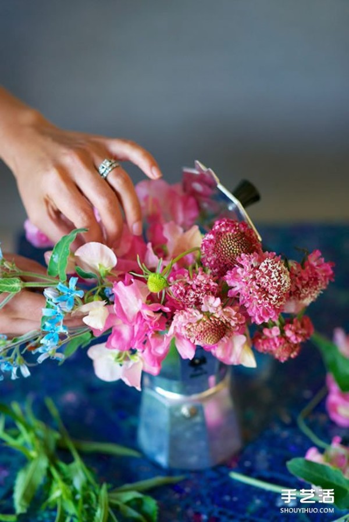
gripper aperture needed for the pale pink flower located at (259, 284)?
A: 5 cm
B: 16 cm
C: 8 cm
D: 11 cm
A: 5 cm

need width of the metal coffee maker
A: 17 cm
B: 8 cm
B: 8 cm

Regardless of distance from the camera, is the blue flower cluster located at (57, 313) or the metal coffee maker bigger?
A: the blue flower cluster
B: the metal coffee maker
B: the metal coffee maker

